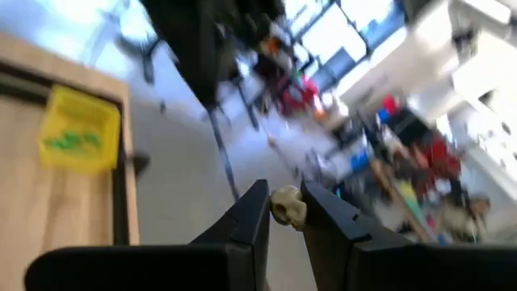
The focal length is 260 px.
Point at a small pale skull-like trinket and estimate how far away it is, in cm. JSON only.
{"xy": [287, 209], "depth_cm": 8.9}
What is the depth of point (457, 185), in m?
2.909
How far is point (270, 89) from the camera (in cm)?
351.4
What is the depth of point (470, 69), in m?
3.987
